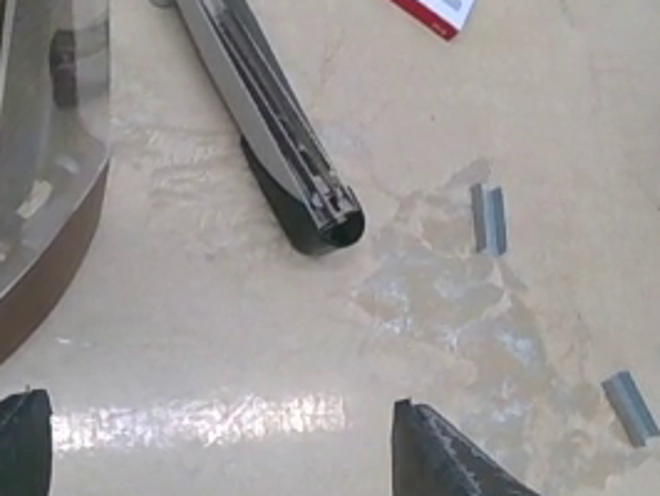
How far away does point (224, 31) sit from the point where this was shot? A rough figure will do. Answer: Depth: 0.42m.
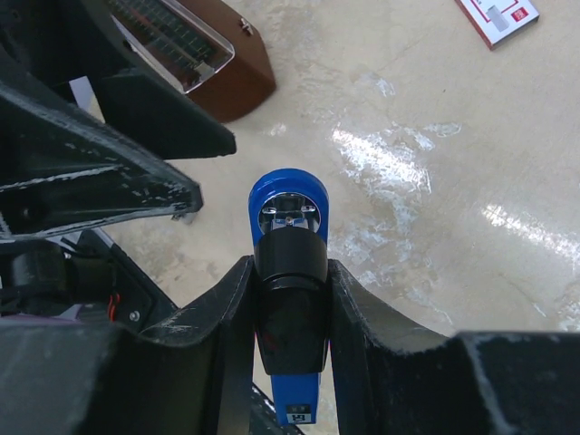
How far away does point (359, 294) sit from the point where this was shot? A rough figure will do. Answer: Depth: 0.10m.
